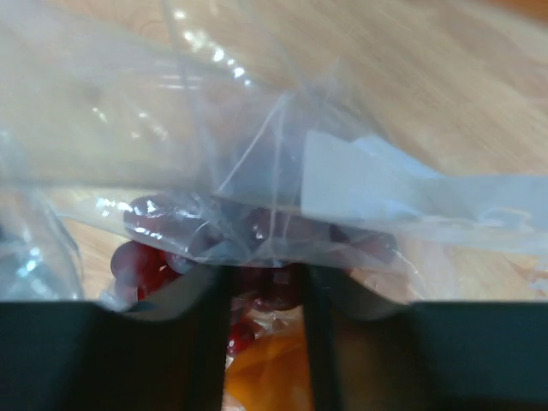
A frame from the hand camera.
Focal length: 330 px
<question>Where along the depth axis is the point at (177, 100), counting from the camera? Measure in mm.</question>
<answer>185</answer>
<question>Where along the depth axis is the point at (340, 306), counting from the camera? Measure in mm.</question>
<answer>76</answer>
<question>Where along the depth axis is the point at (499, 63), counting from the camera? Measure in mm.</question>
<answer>153</answer>
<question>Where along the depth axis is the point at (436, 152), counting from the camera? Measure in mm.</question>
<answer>165</answer>
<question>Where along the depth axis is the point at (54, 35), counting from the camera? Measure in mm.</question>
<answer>193</answer>
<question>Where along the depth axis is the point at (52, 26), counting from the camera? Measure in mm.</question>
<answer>193</answer>
